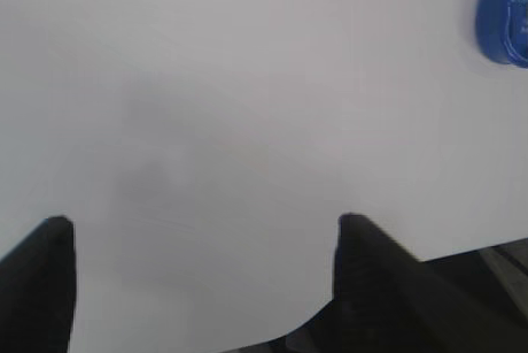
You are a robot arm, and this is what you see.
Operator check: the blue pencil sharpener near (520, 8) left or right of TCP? right
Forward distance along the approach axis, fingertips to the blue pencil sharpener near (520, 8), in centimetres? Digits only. 14.3
